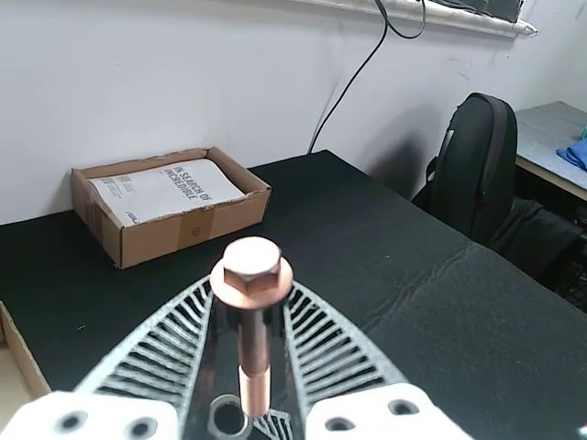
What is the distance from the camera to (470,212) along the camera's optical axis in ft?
2.724

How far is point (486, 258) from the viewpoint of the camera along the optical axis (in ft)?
2.101

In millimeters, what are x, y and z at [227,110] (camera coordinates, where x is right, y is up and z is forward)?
(-75, 133, 538)

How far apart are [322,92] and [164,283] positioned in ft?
1.338

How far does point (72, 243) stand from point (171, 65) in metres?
0.210

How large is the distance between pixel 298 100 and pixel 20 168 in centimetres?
37.9

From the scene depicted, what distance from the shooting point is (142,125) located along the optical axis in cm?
46.4

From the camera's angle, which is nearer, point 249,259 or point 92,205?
point 249,259

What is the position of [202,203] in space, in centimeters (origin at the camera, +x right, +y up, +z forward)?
(-9.0, 1.1, 45.3)

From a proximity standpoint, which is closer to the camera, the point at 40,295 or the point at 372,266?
the point at 40,295

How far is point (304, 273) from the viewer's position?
0.480m

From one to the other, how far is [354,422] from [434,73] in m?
0.920

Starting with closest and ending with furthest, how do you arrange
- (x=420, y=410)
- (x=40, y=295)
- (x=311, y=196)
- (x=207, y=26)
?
(x=420, y=410), (x=40, y=295), (x=207, y=26), (x=311, y=196)

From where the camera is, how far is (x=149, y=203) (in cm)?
42.3

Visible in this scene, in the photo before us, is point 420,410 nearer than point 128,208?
Yes

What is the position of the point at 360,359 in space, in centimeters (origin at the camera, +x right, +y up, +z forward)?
(1.6, -3.1, 8.9)

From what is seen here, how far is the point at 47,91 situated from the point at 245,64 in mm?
229

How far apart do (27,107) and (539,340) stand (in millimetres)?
614

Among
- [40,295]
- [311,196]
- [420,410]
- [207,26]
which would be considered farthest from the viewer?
[311,196]

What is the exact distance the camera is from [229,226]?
48.9cm

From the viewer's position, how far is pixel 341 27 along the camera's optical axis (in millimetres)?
608

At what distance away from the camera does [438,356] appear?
0.440 meters

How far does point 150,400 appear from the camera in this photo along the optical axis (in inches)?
3.01
